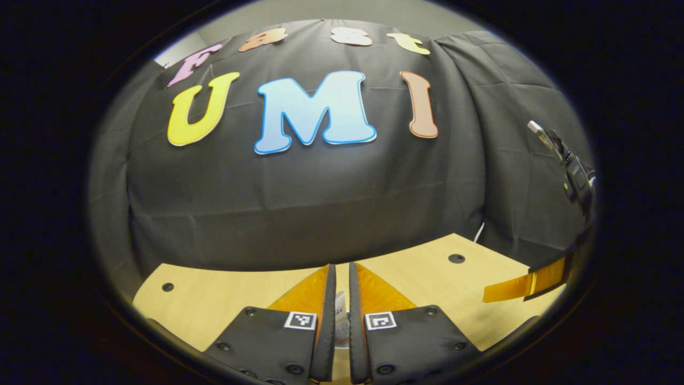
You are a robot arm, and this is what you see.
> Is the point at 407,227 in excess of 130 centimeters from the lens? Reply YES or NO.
NO
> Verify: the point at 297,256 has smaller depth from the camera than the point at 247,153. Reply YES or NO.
NO
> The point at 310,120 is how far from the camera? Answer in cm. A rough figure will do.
The camera is 48 centimeters from the point at 310,120.
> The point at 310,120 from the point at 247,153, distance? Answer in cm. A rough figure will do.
approx 23 centimeters
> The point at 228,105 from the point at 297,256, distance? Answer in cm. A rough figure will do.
Estimated: 65 centimeters.
